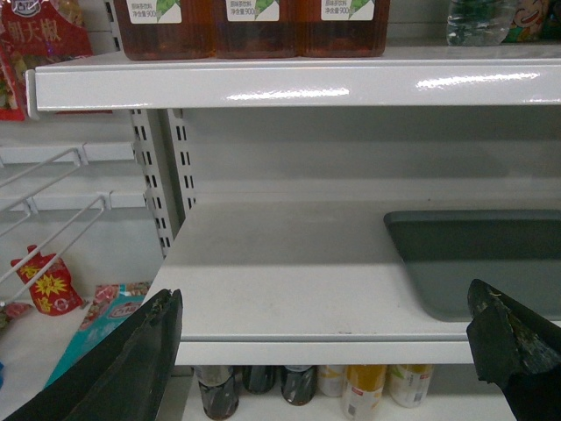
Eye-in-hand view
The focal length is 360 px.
For point column 125, row 331 versus point column 344, row 303, the deeper object is point column 344, row 303.
From the viewpoint of this photo, point column 394, row 60 is 0.245 m away.
Point column 107, row 93 has a depth from the camera of 0.255 m.
